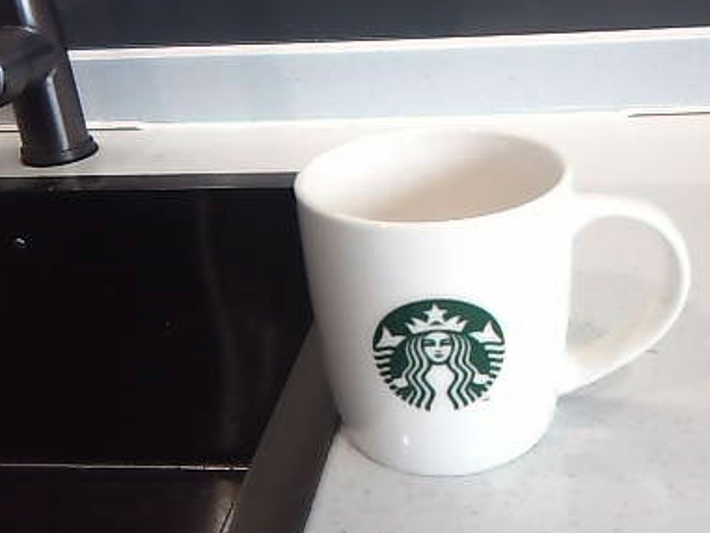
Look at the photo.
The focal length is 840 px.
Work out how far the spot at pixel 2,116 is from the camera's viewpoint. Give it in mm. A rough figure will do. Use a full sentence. From the viewpoint of this photo, the spot at pixel 2,116 is 645 millimeters away.
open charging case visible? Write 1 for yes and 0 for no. 0
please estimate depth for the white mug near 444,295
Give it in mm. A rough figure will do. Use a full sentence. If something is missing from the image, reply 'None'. The estimated depth of the white mug near 444,295 from the camera is 221 millimeters.
